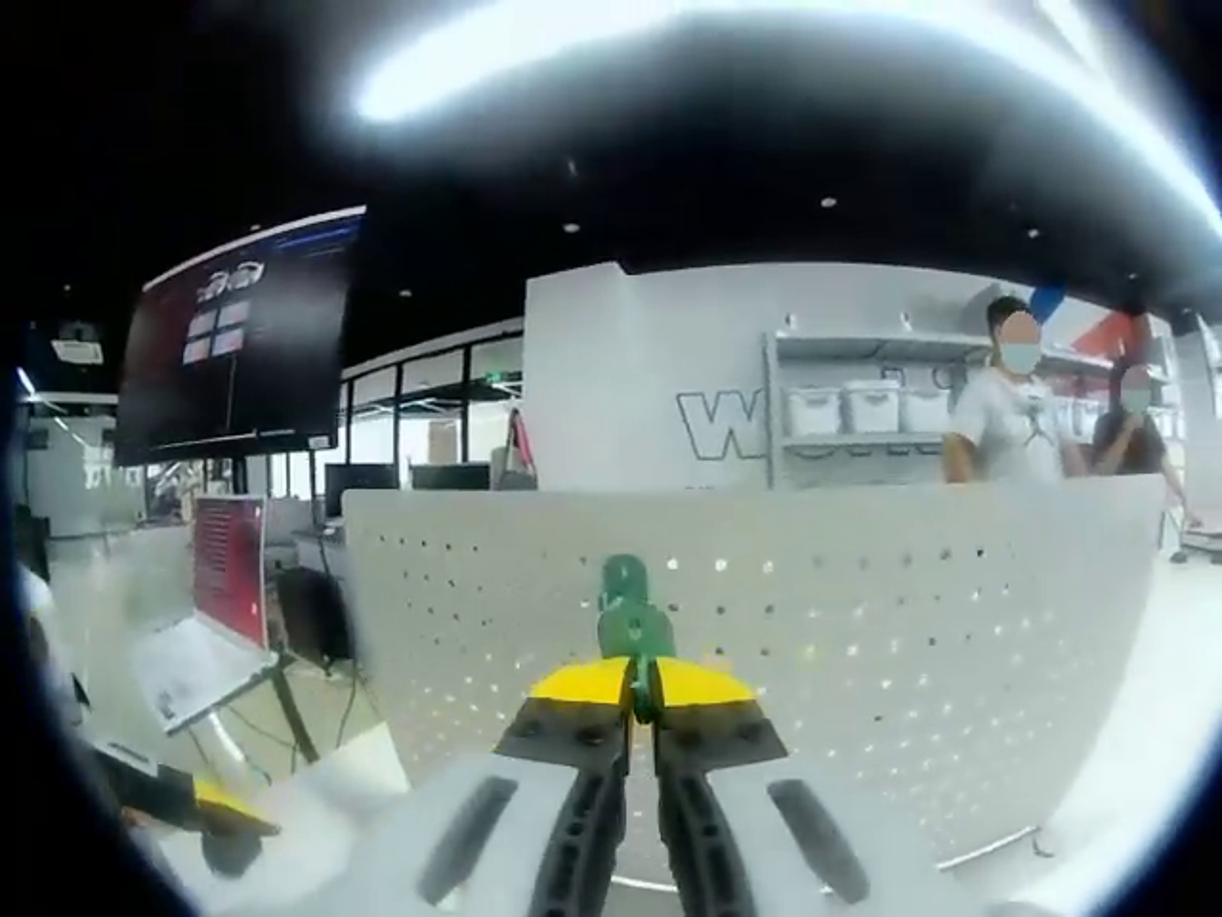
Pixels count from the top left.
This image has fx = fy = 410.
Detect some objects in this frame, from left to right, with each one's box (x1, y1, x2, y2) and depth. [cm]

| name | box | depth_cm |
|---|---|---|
| black office chair | [275, 567, 355, 669] | 165.7 |
| black computer monitor | [325, 462, 397, 520] | 212.3 |
| black computer monitor | [411, 462, 491, 491] | 338.3 |
| gray metal shelf | [775, 332, 1111, 378] | 192.7 |
| white storage bin | [787, 388, 842, 437] | 194.5 |
| white storage bin | [844, 380, 899, 434] | 182.0 |
| white storage bin | [899, 390, 949, 434] | 174.0 |

